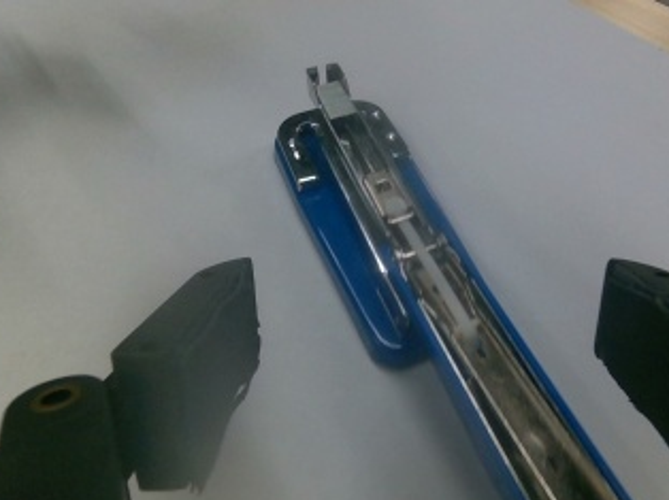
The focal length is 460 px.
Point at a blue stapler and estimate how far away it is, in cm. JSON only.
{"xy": [425, 307], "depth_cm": 14.2}
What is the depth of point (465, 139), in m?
0.238
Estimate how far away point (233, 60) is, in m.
0.280
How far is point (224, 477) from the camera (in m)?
0.142
